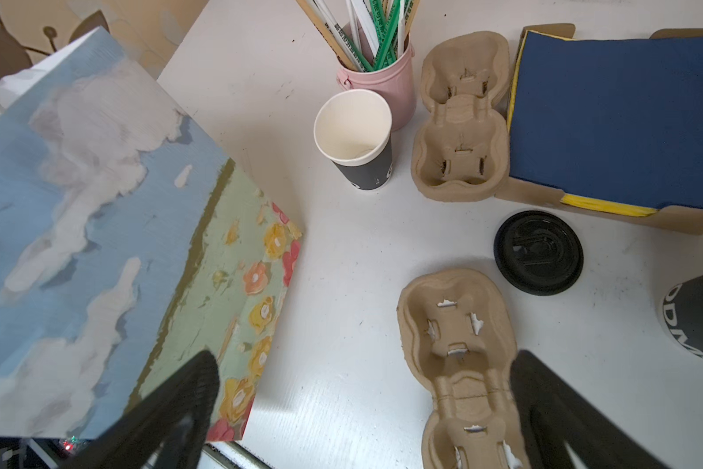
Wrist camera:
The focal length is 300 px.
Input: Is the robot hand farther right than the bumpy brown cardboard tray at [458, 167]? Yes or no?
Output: No.
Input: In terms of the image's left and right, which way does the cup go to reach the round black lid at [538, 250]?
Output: Right.
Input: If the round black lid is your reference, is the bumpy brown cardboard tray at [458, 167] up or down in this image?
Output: Up.
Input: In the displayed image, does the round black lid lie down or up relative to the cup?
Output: Down.
